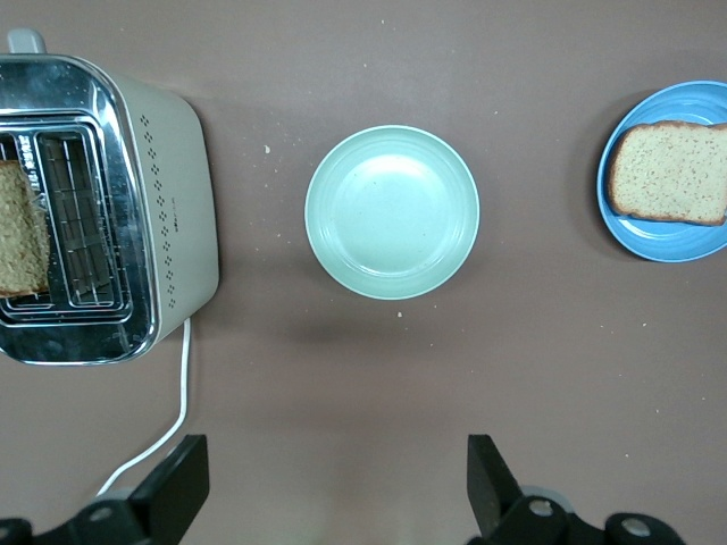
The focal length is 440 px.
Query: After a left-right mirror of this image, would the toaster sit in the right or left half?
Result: right
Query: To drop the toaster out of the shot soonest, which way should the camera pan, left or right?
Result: right
